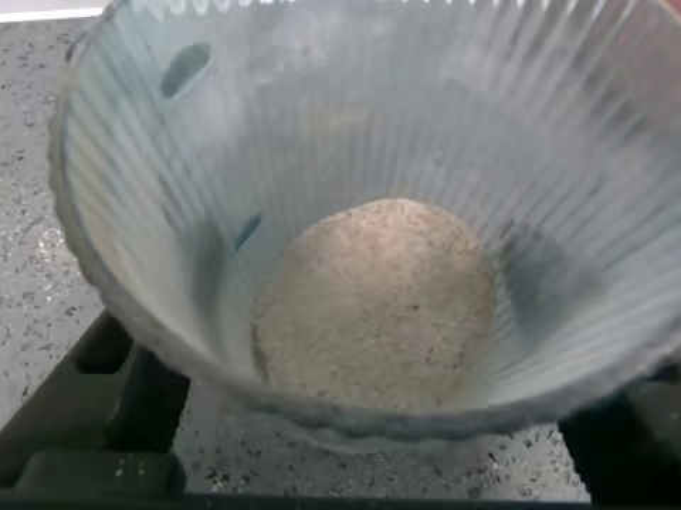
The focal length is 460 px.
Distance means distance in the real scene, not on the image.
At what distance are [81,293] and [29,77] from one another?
0.12 meters

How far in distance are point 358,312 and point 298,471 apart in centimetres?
5.0

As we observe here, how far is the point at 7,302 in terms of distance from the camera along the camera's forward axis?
156 millimetres

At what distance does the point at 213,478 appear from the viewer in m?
0.13

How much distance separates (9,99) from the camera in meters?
0.20

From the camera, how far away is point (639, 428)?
0.232 feet

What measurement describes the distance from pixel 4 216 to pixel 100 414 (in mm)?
147

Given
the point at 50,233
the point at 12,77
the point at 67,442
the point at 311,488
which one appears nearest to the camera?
the point at 67,442

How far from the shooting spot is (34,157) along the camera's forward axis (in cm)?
18.6

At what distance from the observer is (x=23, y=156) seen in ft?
0.61

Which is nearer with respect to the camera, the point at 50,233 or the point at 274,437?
the point at 274,437

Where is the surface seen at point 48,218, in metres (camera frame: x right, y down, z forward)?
(-0.114, -0.014, 0.172)

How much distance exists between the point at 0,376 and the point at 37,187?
0.08 m

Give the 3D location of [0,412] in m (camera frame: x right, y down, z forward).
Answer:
(-0.107, 0.050, 0.138)

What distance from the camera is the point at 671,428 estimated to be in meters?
0.07

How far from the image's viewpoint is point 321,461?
13.5 cm

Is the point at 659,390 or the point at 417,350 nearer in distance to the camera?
the point at 659,390

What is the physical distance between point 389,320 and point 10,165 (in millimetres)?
168

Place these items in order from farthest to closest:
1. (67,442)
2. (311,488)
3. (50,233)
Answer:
(50,233)
(311,488)
(67,442)

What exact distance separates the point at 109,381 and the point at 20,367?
0.331 feet

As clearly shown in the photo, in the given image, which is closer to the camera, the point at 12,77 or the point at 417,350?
the point at 417,350

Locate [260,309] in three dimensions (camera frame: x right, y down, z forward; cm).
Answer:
(-2.6, 1.8, 14.6)

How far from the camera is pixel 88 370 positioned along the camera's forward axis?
7.4 centimetres
